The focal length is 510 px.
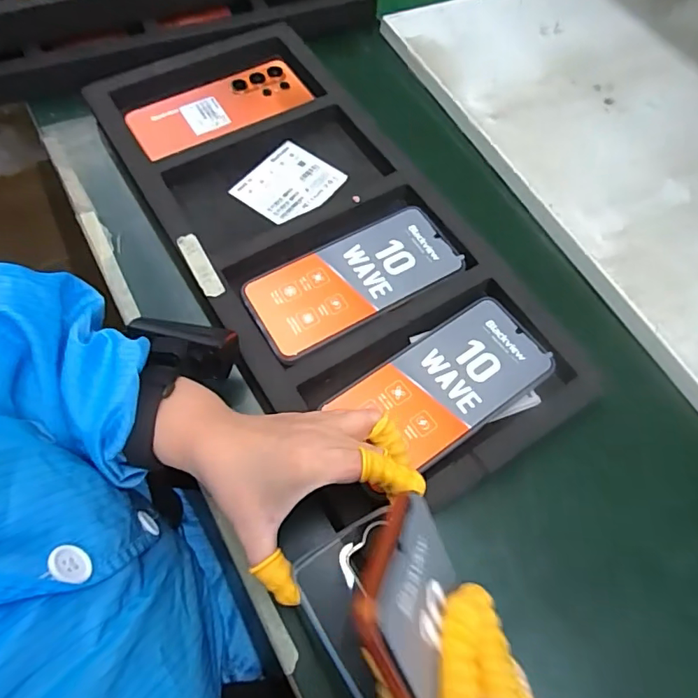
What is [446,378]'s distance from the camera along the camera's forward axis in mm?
378

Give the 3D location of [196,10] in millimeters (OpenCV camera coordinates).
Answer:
(-162, -361, 546)

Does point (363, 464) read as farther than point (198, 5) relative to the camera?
No

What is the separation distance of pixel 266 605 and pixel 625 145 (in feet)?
1.718

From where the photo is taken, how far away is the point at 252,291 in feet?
1.329

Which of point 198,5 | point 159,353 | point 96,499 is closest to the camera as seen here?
point 96,499

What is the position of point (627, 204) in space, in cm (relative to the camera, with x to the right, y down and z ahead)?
(25.7, -13.3, 47.4)

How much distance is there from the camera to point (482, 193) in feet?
1.556

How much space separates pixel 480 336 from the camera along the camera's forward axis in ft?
1.291

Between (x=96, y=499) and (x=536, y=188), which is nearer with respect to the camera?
(x=96, y=499)

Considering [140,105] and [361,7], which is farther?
[361,7]

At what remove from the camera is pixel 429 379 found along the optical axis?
1.239ft

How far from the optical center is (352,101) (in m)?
0.500

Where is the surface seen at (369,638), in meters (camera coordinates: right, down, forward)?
(0.008, 0.107, 0.191)

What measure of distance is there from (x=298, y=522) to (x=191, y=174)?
316 millimetres

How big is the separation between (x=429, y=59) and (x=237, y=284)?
33.6 cm

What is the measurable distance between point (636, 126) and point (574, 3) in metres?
0.203

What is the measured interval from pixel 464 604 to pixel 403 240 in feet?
0.934

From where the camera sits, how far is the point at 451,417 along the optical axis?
0.364 m

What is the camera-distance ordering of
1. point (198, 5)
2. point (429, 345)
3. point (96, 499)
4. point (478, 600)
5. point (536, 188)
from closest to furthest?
point (478, 600) → point (96, 499) → point (429, 345) → point (536, 188) → point (198, 5)

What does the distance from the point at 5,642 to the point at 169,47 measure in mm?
527

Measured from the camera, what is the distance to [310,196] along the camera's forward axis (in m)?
0.469

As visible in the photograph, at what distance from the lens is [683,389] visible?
393 millimetres
